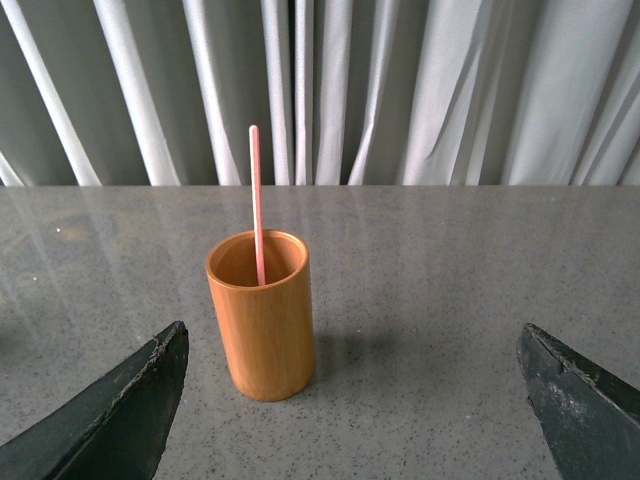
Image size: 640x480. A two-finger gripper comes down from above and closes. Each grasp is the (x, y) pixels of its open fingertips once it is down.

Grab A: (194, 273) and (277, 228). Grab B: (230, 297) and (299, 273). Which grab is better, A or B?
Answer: A

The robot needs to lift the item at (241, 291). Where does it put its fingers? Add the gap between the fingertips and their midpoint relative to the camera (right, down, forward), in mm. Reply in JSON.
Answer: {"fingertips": [[201, 276], [314, 261]], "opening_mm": 90, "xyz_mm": [-48, 20, 319]}

